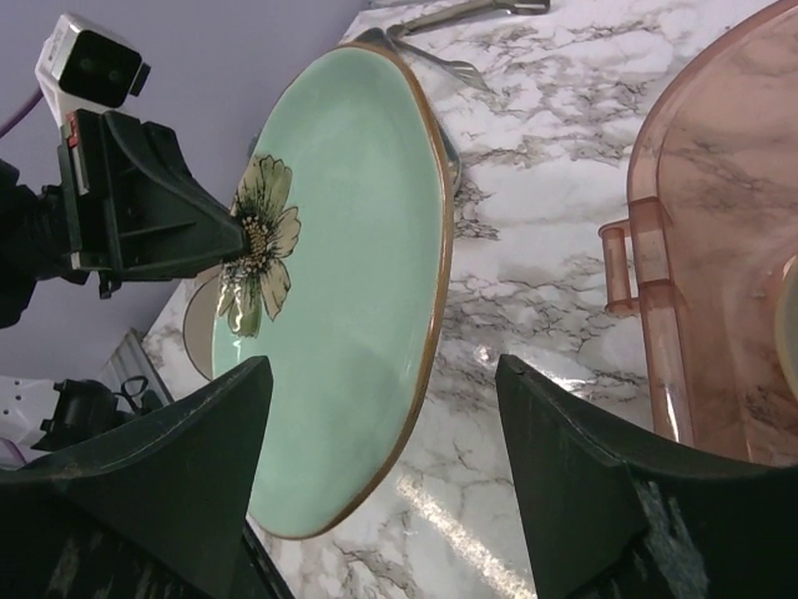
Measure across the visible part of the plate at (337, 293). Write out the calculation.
Actual size: about 17.7 cm
Edge pixels: (291, 537), (373, 47)
Apparent size = sqrt((373 - 291)^2 + (537 - 47)^2) = 497 px
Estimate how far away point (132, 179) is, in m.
0.29
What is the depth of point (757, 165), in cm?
35.5
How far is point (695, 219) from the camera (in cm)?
36.5
